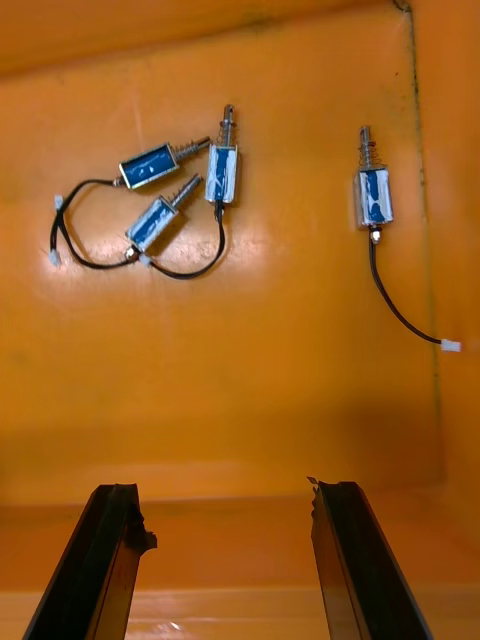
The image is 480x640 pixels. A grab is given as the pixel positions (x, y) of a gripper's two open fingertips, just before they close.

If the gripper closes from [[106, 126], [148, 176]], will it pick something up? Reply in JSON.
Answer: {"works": false, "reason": "misses"}

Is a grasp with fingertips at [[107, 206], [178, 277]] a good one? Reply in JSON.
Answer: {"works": true}

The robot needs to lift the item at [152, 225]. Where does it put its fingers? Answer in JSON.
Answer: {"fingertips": [[134, 207], [179, 241]]}

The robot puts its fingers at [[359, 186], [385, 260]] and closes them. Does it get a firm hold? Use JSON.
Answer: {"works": false, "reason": "finger_hits_object"}

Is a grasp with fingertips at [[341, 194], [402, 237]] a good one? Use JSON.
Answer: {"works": false, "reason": "slips"}

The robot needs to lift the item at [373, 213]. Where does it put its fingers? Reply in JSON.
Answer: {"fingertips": [[333, 190], [406, 182]]}

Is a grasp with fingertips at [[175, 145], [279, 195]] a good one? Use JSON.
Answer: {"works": false, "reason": "blocked"}

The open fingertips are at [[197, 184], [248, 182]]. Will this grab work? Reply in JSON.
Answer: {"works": true}

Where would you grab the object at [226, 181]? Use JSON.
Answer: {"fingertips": [[191, 177], [255, 178]]}

